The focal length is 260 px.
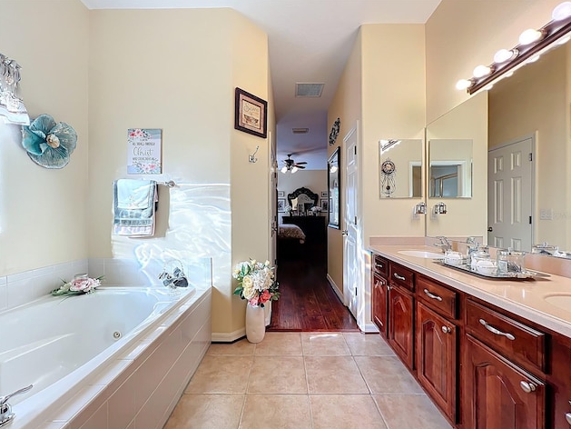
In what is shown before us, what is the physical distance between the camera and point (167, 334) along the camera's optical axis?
1462mm

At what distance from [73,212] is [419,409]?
2889mm

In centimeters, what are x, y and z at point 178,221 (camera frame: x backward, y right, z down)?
(-231, -95, 6)

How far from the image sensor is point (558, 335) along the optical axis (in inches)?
30.2

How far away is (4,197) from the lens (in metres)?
1.62

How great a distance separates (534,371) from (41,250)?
9.11ft

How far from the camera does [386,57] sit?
2.49 metres

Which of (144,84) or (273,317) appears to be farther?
(273,317)

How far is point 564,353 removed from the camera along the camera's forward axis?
0.75 m

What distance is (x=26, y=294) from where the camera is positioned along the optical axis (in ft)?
5.78

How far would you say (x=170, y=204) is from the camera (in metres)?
2.30

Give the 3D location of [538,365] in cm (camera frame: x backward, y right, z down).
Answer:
(-82, 80, 48)

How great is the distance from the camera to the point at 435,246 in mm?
2308

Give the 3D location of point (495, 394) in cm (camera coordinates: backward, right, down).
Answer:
(-98, 79, 68)

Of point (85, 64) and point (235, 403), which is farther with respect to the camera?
point (85, 64)

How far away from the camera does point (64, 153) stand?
1.99m

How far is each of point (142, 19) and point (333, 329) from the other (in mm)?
3363

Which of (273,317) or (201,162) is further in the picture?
(273,317)

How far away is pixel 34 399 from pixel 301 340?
1.88m

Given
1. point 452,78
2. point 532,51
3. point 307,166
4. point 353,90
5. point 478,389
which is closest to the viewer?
point 478,389

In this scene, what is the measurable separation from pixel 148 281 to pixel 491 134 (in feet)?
9.39

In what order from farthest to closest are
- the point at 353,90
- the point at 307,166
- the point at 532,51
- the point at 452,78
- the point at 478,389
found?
the point at 307,166
the point at 353,90
the point at 452,78
the point at 532,51
the point at 478,389

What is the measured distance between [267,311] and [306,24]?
2777mm
